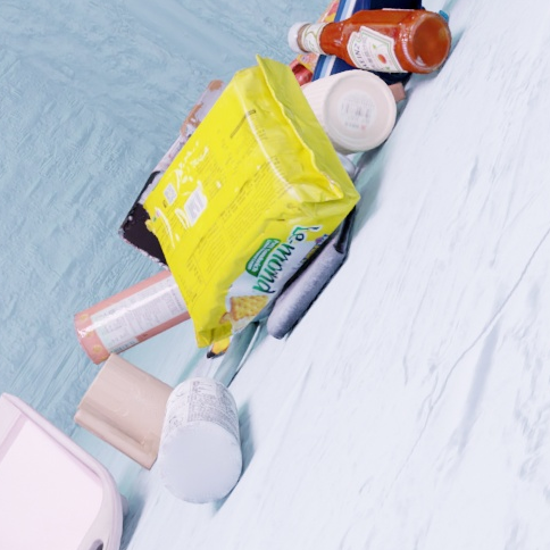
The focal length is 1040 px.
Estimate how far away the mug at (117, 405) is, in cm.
121.2
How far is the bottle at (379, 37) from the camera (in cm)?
101.6
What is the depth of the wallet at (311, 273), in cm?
88.9
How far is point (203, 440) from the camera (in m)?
0.75
